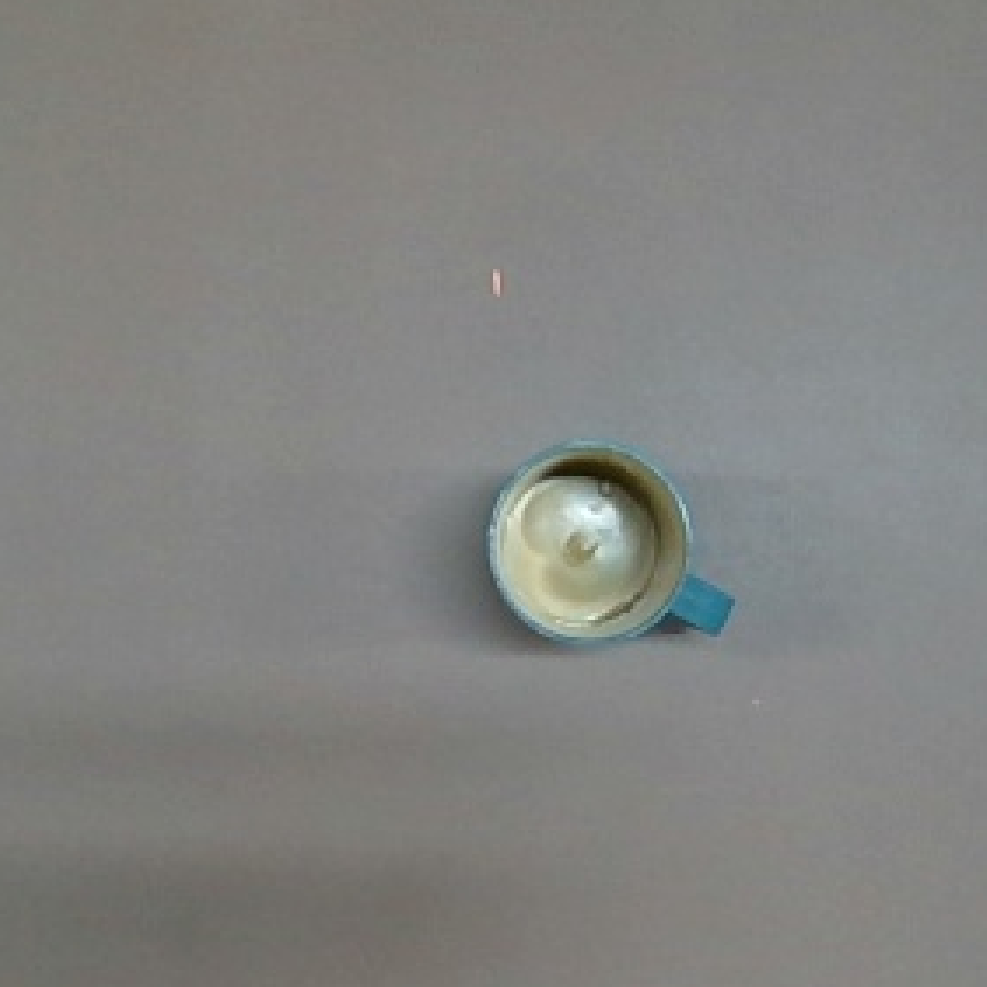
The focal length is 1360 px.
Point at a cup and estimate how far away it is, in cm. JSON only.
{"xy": [586, 526], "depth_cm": 63.7}
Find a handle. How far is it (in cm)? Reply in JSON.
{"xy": [705, 607], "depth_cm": 62.0}
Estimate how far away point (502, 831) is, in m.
0.64
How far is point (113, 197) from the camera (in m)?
0.64
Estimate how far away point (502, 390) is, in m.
0.64
